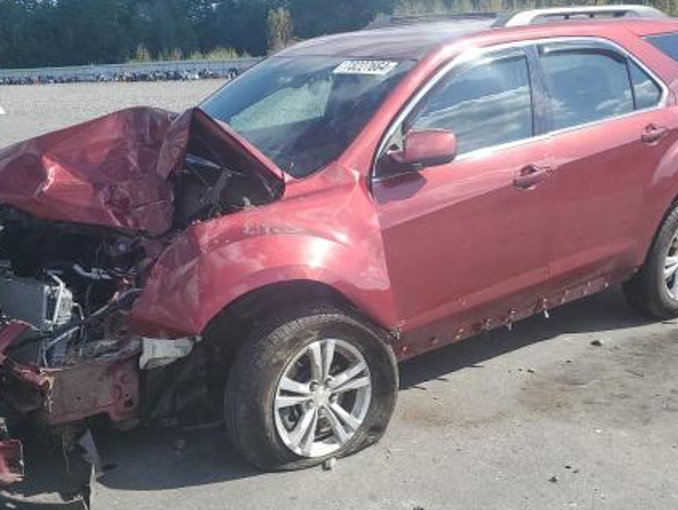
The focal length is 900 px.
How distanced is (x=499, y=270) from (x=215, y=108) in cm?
198

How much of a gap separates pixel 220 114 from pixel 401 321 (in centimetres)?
179

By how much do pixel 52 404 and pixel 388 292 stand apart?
1619 millimetres

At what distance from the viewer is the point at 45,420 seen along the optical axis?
3.78 meters

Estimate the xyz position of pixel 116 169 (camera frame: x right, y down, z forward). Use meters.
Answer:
(-1.09, -0.42, 4.38)

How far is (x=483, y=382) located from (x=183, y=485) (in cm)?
191

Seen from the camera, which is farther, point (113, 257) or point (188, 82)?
point (188, 82)

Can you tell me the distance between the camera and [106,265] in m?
4.41

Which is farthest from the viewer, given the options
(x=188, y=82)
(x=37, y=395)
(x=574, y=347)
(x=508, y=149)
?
(x=188, y=82)

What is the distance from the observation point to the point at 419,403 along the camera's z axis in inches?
193

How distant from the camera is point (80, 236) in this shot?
4678 mm

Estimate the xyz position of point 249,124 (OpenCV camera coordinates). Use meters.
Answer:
(-0.51, -0.73, 5.08)

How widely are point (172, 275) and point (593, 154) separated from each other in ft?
8.58

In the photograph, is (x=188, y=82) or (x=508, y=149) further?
(x=188, y=82)

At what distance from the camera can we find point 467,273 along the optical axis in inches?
184

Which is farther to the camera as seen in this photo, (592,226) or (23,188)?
(592,226)

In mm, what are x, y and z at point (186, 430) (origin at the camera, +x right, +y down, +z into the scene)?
(-792, 913, 4623)

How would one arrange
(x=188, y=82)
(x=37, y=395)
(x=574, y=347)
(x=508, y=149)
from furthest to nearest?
1. (x=188, y=82)
2. (x=574, y=347)
3. (x=508, y=149)
4. (x=37, y=395)

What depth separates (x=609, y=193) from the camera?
5.27 m

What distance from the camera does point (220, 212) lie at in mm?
4155

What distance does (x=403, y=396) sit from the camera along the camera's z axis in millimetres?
4983

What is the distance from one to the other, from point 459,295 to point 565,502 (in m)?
1.26

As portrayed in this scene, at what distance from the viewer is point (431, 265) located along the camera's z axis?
4496 millimetres
